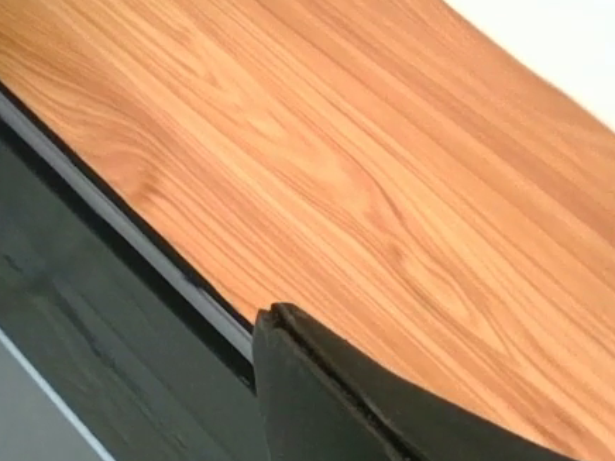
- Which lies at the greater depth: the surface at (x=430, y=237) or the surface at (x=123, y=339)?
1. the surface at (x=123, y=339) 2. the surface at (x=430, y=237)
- 1
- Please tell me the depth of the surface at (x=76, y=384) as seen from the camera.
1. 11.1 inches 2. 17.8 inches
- 2
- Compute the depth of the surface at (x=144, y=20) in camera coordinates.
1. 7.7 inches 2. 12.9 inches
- 2
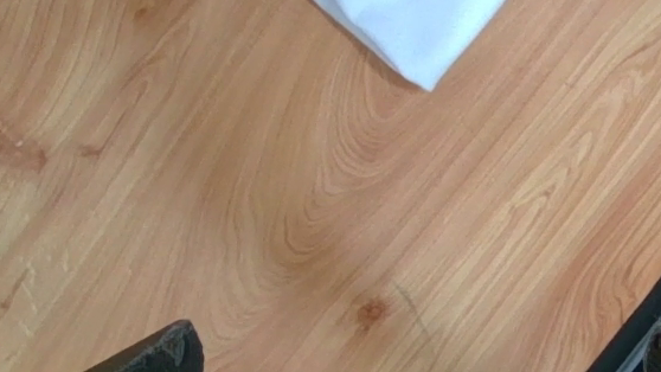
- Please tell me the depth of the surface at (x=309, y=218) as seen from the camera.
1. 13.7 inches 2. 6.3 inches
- 1
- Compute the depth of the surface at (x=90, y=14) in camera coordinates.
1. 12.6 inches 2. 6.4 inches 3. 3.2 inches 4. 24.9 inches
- 1
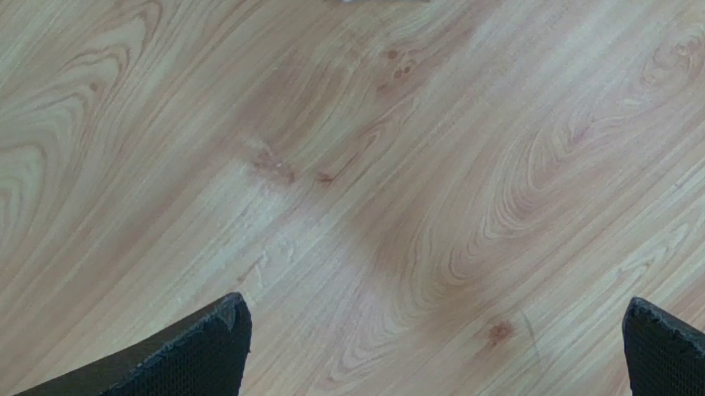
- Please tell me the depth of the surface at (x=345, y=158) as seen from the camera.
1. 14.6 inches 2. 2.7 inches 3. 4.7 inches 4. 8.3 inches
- 1
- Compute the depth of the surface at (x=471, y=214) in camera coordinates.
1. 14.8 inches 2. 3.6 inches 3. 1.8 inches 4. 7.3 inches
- 1
